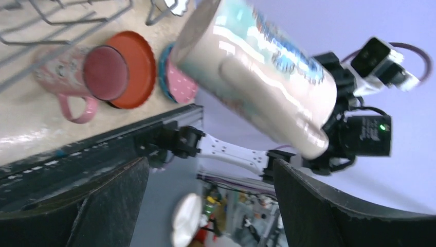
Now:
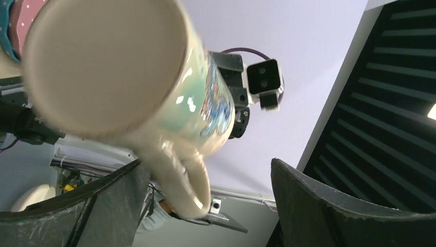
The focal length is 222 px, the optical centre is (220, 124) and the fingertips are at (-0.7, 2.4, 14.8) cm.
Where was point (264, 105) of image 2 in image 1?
[387, 80]
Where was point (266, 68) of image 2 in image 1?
[368, 49]
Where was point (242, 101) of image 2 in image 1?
[346, 78]
